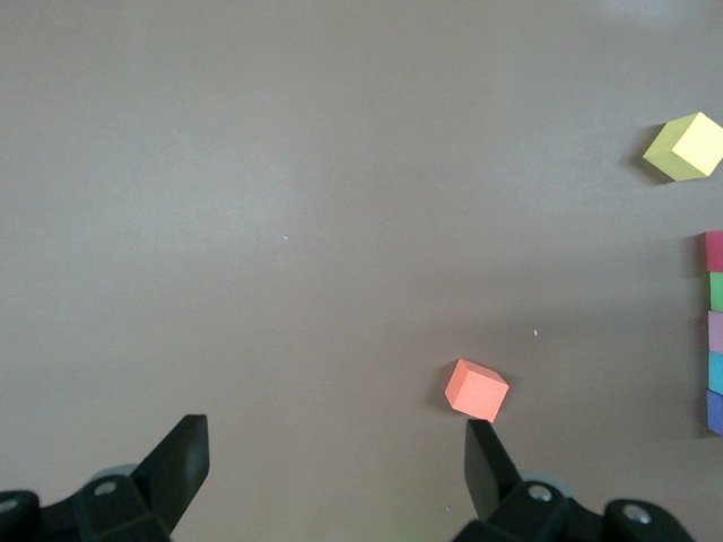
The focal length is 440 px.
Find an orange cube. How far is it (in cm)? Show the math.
Position in the image: (476, 392)
Edge pixels: (451, 380), (502, 401)
Apparent span = sqrt((502 - 451)^2 + (401 - 380)^2) = 55 px
Physical span ≈ 7.6 cm
Depth = focal length * physical span / apparent span = 440 * 7.6 / 55 = 60.8 cm
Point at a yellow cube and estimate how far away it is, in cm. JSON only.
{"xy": [686, 151], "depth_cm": 57.1}
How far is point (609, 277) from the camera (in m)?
0.65
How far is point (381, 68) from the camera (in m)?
0.62
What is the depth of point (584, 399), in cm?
67.3
